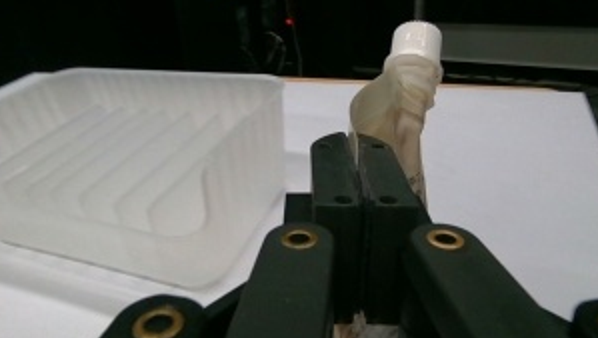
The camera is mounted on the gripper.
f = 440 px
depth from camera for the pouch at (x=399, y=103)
Roughly 128 mm.

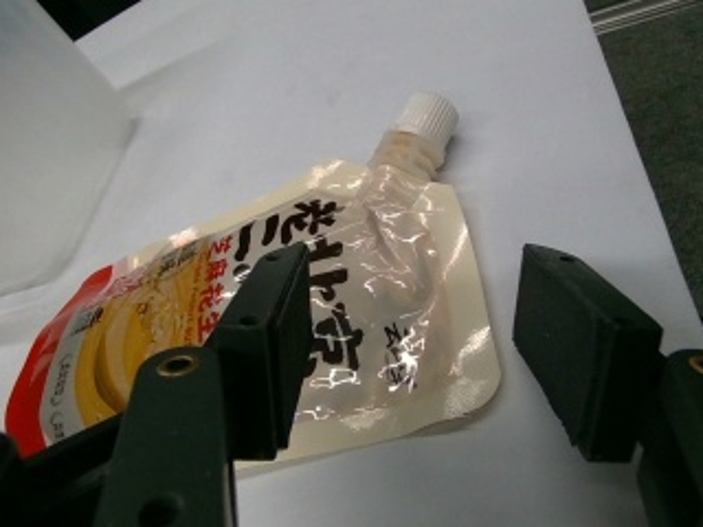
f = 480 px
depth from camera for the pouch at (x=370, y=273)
Roughly 129 mm.

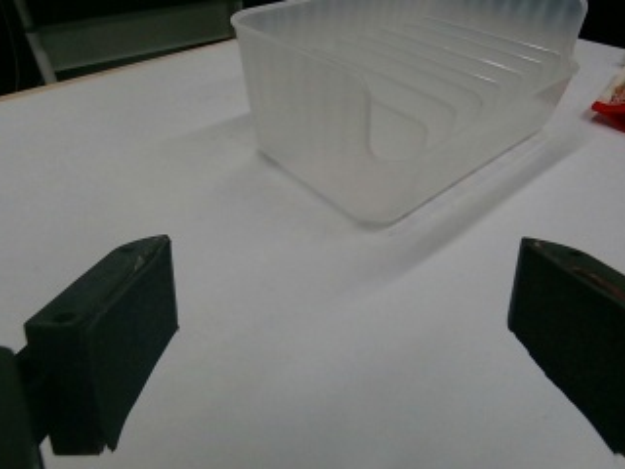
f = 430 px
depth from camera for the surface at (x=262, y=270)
Roughly 231 mm.

